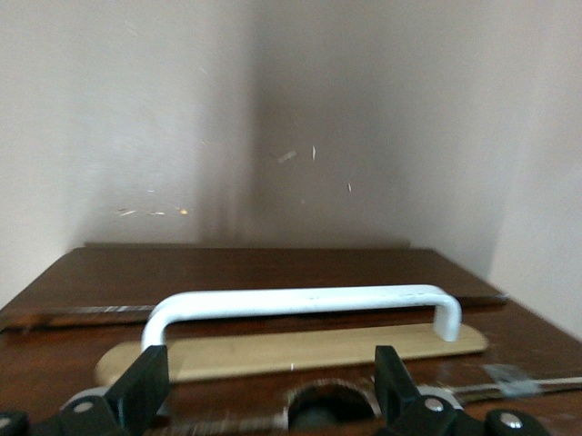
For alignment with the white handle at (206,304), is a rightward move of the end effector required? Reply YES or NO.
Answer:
NO.
